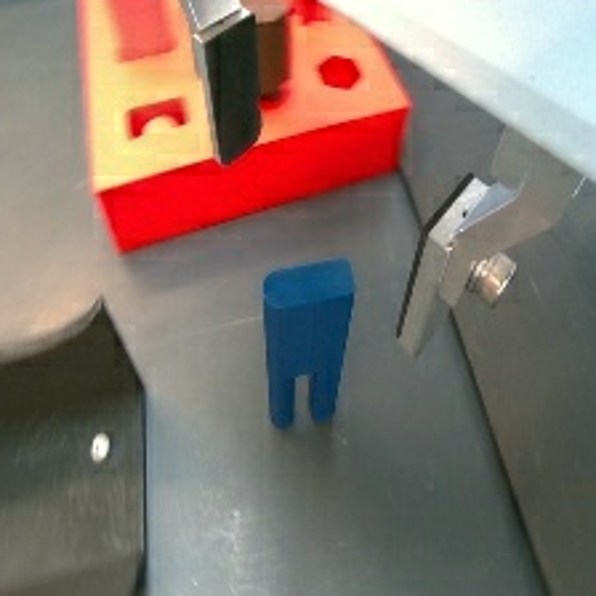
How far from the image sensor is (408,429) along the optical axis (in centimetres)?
25.5

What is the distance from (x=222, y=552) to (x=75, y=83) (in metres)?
0.352

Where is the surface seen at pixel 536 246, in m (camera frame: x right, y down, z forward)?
(0.144, -0.024, 0.250)

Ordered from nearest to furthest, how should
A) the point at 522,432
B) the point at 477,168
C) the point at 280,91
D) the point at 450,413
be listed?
1. the point at 522,432
2. the point at 450,413
3. the point at 477,168
4. the point at 280,91

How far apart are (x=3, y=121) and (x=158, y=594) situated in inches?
13.36

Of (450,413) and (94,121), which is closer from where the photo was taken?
(450,413)

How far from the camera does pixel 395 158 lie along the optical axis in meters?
0.341

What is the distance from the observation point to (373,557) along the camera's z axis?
223 mm

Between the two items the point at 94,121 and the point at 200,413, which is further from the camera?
the point at 94,121

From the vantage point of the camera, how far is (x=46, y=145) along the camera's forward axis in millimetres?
356

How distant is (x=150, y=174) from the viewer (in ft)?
0.896

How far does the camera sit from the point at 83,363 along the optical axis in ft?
0.727

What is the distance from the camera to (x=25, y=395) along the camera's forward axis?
228 mm

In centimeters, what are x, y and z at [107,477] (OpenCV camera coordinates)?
(-10.7, 7.6, 23.1)

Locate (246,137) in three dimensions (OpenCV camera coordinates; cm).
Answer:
(-1.9, -4.4, 15.0)

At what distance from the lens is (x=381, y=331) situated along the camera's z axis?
0.284 metres

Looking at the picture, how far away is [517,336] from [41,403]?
0.923ft

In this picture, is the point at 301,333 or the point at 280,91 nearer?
the point at 301,333

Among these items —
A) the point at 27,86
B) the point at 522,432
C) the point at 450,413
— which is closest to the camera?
the point at 522,432

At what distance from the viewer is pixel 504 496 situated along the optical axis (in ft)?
0.783

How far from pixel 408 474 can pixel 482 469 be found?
0.148 feet

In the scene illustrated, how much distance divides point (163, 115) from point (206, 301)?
11.3 centimetres
